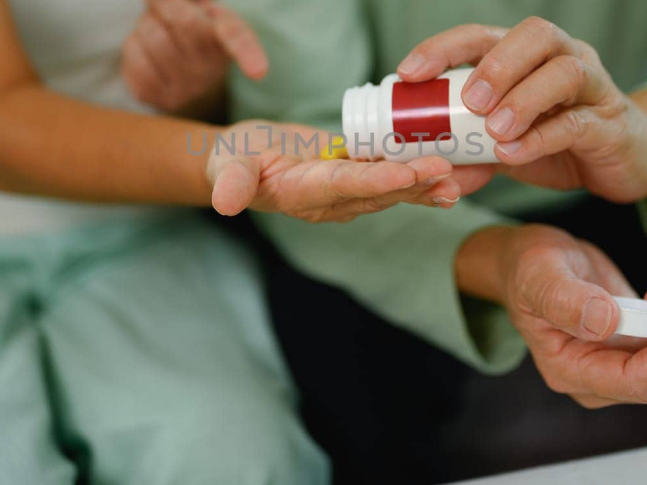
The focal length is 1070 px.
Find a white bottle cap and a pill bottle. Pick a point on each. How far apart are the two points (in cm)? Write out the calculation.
White bottle cap: pixel (644, 318), depth ≈ 55.0 cm
Pill bottle: pixel (415, 122), depth ≈ 54.8 cm
Difference across the image ≈ 15.5 cm
Depth difference = 55.0 − 54.8 = 0.2 cm
Straight-line distance = √(difference across the image² + depth difference²) = √(15.5² + 0.2²) = 15.5 cm
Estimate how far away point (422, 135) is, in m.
0.55
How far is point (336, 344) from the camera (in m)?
0.81
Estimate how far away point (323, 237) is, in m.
0.81
